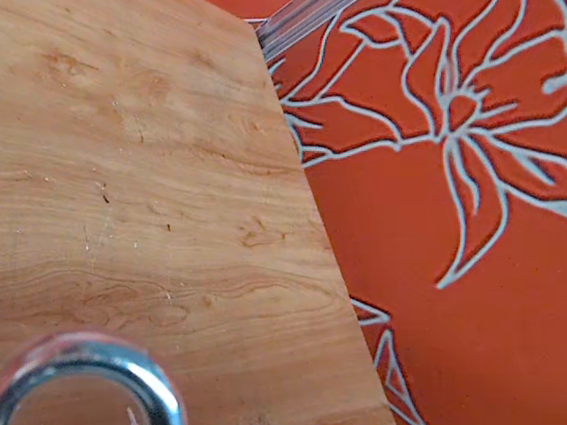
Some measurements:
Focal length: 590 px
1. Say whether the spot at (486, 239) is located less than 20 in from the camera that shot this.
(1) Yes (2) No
2
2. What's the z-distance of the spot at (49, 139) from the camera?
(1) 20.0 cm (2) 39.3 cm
2
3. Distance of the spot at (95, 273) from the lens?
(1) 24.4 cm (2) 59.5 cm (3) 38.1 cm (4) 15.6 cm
3
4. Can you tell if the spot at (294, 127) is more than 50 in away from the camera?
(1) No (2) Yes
1
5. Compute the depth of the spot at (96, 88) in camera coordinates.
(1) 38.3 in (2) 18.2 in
2
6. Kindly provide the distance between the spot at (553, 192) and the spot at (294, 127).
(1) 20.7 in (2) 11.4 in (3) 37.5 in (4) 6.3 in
2
